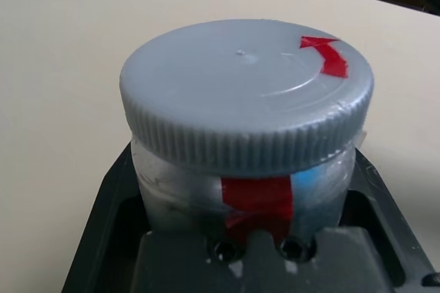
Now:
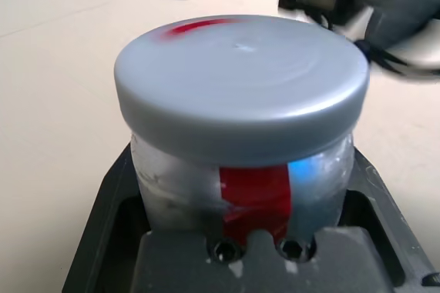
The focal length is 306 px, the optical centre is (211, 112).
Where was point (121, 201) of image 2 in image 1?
on the gripper
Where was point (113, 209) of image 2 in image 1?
on the gripper
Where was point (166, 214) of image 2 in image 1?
on the gripper
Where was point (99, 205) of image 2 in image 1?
on the gripper
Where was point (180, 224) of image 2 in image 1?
on the gripper
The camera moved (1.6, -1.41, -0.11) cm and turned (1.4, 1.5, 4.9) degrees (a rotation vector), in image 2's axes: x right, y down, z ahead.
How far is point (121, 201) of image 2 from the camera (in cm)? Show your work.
In image 1: it moves with the camera, so can't triangulate
Depth ≈ 8.1 cm
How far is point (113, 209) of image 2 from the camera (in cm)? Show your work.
In image 1: it moves with the camera, so can't triangulate
Depth ≈ 7.9 cm
